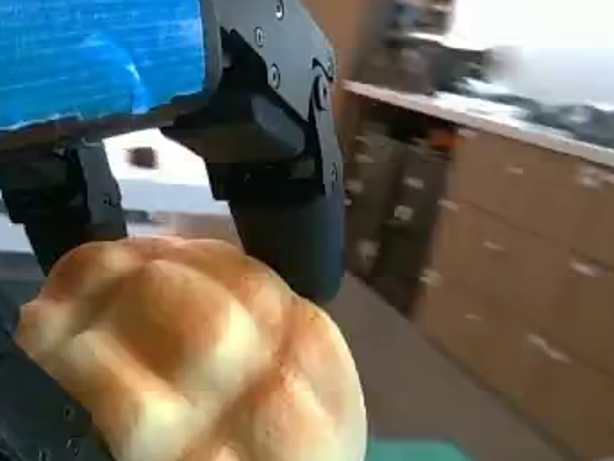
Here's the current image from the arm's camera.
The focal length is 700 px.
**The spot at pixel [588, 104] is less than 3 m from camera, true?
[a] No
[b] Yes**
[b] Yes

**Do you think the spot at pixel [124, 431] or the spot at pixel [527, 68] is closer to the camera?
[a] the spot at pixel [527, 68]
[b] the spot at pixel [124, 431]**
[b] the spot at pixel [124, 431]

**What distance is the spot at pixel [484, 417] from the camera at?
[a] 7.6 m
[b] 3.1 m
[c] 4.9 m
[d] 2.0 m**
[d] 2.0 m

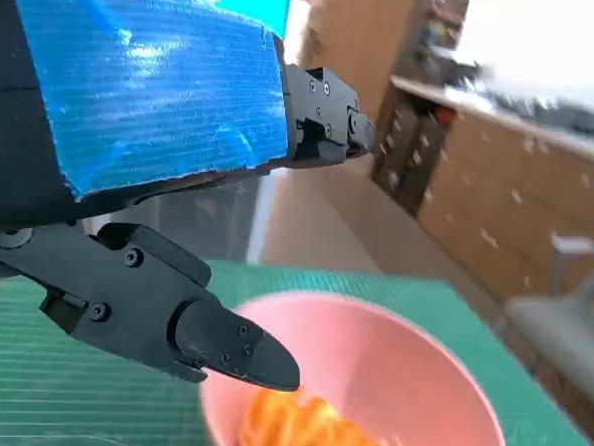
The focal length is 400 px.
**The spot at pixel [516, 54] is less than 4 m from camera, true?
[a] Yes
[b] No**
[a] Yes

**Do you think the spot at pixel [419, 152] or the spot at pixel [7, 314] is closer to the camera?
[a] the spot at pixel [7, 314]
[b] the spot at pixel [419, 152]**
[a] the spot at pixel [7, 314]

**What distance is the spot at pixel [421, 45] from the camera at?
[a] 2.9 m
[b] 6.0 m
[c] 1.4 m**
[a] 2.9 m

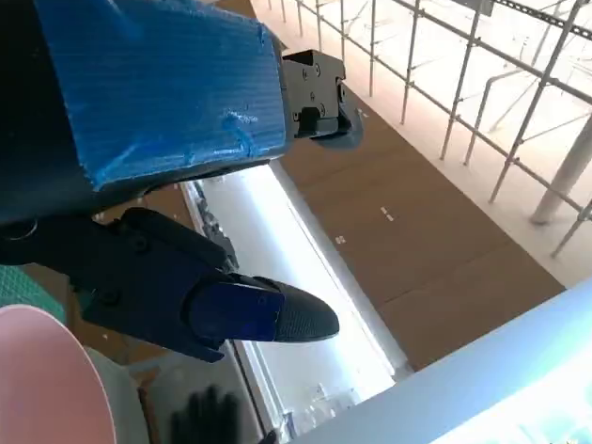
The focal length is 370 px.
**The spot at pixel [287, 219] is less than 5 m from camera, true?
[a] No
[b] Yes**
[b] Yes

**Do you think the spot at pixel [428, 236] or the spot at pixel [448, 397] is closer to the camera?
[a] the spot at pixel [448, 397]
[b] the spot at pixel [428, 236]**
[a] the spot at pixel [448, 397]

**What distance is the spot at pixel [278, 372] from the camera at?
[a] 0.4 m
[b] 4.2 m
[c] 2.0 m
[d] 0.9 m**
[c] 2.0 m

